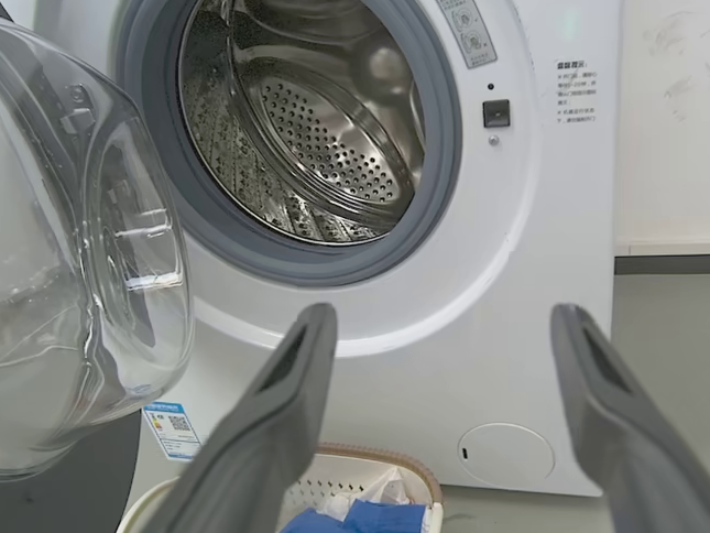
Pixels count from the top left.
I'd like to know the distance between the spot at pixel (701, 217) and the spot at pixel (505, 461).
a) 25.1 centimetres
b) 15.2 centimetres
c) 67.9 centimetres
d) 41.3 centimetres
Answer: c) 67.9 centimetres
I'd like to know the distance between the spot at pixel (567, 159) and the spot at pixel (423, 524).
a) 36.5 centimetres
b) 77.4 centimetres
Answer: a) 36.5 centimetres
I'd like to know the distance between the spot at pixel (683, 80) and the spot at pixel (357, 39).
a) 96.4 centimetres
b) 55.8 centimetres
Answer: b) 55.8 centimetres
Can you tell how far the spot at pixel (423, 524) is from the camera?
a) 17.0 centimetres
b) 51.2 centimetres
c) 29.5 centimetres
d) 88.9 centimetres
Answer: b) 51.2 centimetres
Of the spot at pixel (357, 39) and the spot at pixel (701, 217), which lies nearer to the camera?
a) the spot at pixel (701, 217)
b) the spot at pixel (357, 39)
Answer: b) the spot at pixel (357, 39)
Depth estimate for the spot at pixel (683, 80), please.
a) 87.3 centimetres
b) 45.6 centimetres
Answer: a) 87.3 centimetres
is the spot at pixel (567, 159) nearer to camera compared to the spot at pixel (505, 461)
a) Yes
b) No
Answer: a) Yes
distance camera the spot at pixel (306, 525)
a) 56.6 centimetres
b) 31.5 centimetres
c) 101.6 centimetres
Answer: a) 56.6 centimetres
